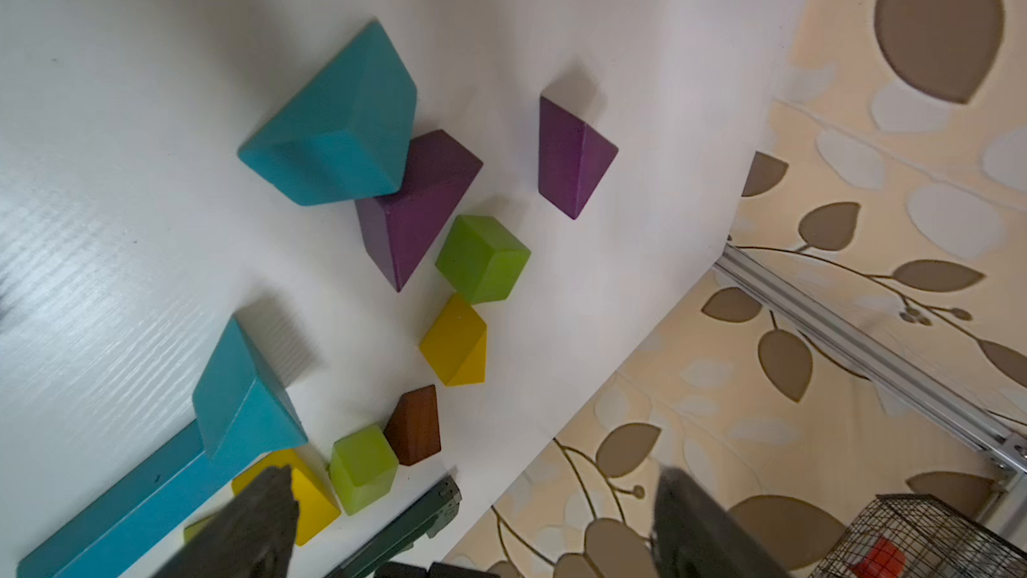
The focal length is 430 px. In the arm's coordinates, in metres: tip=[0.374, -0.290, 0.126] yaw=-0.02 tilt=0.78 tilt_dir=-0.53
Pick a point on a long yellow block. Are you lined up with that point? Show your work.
Long yellow block: pixel (456, 340)
Spot straight below the gripper: (274, 221)
Gap right in the image: about 0.058 m
Gap up in the image: about -0.107 m
Image right, in the arm's axes = (cos(yaw), sin(yaw)) = (cos(-0.02), sin(-0.02)) = (1.000, -0.020)
Image up, in the arm's axes = (-sin(yaw), cos(yaw)) = (0.020, 1.000)
Move = gap right * image right + gap up * image up = 0.058 * (1.000, -0.020) + (-0.107) * (0.020, 1.000) = (0.056, -0.108) m
Target = tip + move = (0.374, -0.290) + (0.056, -0.108) = (0.430, -0.398) m
Length of the move = sqrt(0.056^2 + (-0.108)^2) = 0.122 m
Lined up (within 0.02 m)? 0.122 >= 0.02, so no
